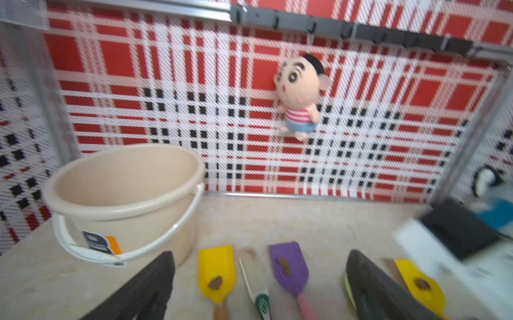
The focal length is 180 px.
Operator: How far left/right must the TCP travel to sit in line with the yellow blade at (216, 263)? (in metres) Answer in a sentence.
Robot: The side-to-side move that centers the gripper on the yellow blade at (216, 263) is 0.084 metres to the left.
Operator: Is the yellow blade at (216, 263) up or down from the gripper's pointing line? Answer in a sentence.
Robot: In gripper coordinates, the vertical direction toward the yellow blade at (216, 263) is down.
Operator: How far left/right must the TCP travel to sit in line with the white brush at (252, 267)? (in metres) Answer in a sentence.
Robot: The side-to-side move that centers the gripper on the white brush at (252, 267) is 0.015 metres to the left.
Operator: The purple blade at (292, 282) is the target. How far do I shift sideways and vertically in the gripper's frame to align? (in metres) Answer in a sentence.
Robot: The sideways and vertical offset from the gripper's axis to the purple blade at (292, 282) is 0.065 metres to the right and 0.269 metres down.
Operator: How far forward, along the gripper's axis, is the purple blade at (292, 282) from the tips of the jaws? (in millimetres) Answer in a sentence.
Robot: For the fingertips to be even with the purple blade at (292, 282), the arm must advance 145 millimetres.
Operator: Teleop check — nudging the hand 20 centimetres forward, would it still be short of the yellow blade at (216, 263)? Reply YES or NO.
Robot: NO
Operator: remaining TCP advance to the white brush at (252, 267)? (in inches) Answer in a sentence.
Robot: Projected onto the approach axis, the distance from the fingertips to the white brush at (252, 267) comes to 6.9 inches.
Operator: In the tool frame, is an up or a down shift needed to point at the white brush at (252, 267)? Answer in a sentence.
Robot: In the gripper's own frame, the vertical direction toward the white brush at (252, 267) is down.
